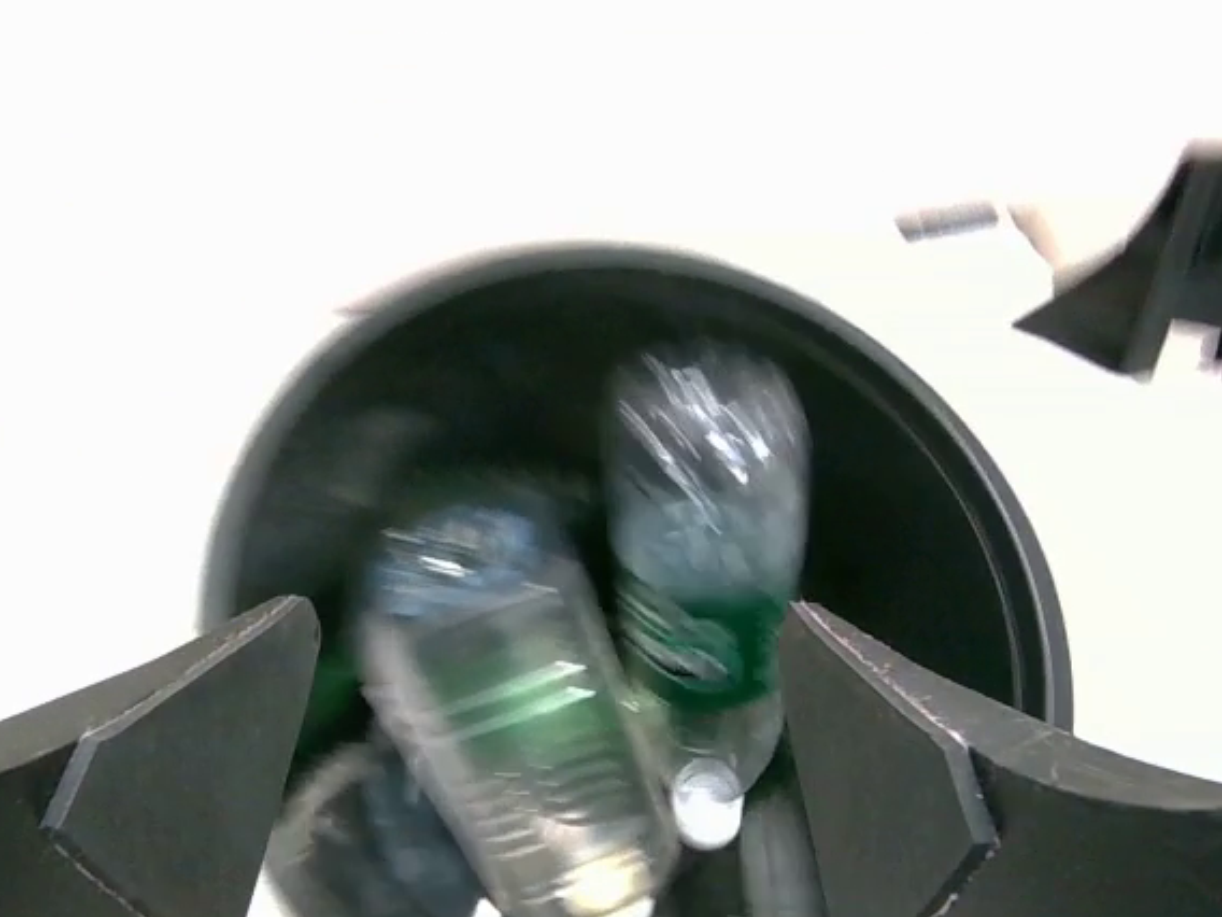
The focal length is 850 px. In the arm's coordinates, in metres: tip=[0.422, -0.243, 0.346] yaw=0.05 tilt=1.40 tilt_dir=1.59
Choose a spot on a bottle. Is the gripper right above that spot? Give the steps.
Bottle: pixel (706, 453)
Where the gripper would land: (444, 869)
Offset right in the picture ≈ 0.081 m
Offset up in the picture ≈ 0.129 m
Picture right, in the arm's axes = (cos(yaw), sin(yaw)) = (cos(0.05), sin(0.05)) = (0.999, 0.050)
Picture up, in the arm's axes = (-sin(yaw), cos(yaw)) = (-0.050, 0.999)
Move = offset right × picture right + offset up × picture up = 0.081 × (0.999, 0.050) + 0.129 × (-0.050, 0.999) = (0.074, 0.133) m
Goal = tip + move = (0.422, -0.243) + (0.074, 0.133) = (0.496, -0.110) m
Distance to move = √(0.074² + 0.133²) = 0.152 m
Lined up (within 0.02 m)? 0.152 ≥ 0.02, so no
